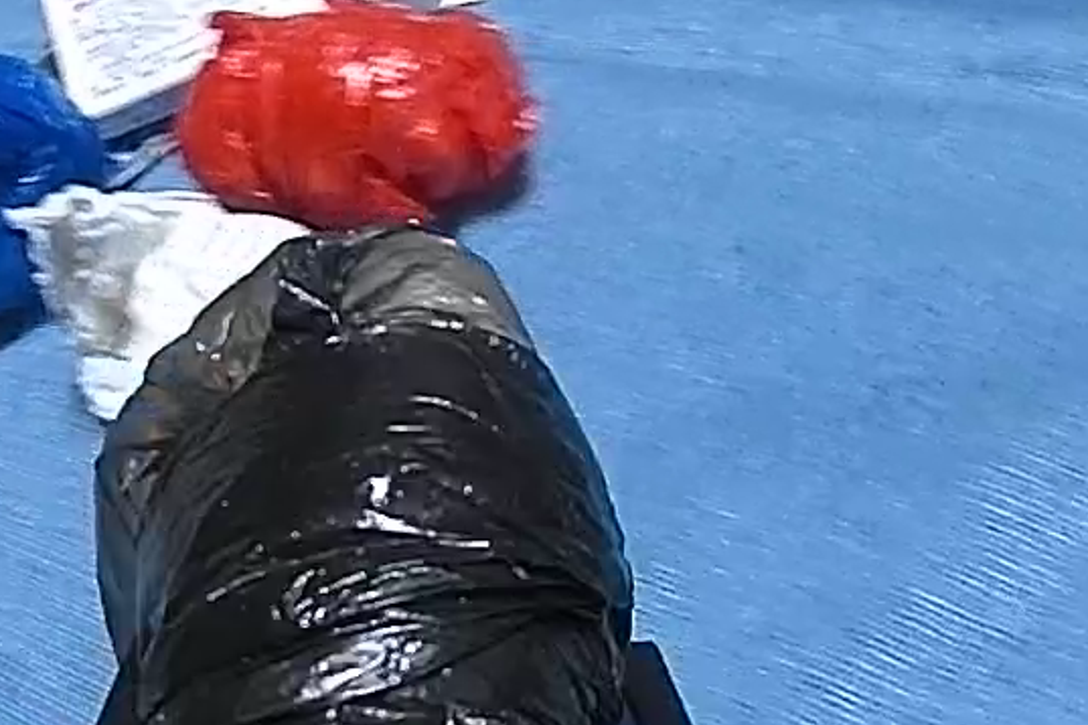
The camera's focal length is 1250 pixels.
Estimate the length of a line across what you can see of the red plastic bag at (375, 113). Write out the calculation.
Actual size ~ 7.9 cm
Edges: (181, 113), (533, 113)
Apparent size = 533 - 181 = 352 px
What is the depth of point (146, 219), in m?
0.240
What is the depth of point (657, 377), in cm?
22.4
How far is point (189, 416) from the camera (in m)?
0.117
